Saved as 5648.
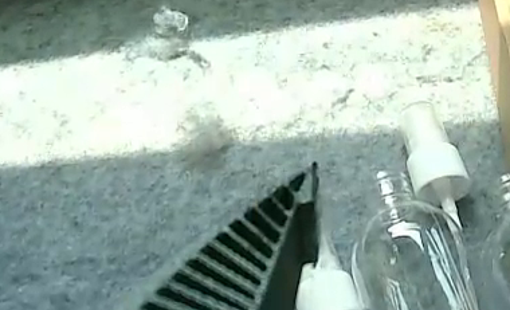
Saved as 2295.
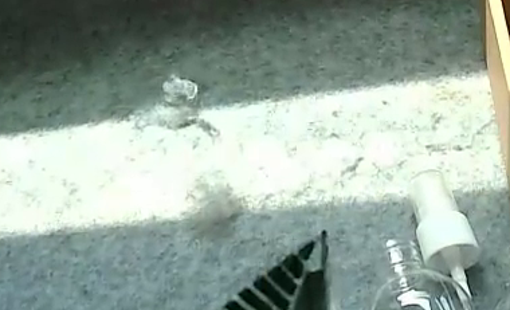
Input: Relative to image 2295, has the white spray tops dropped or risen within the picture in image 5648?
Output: Risen.
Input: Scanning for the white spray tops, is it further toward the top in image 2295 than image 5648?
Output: No.
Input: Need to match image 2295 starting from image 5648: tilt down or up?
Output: Up.
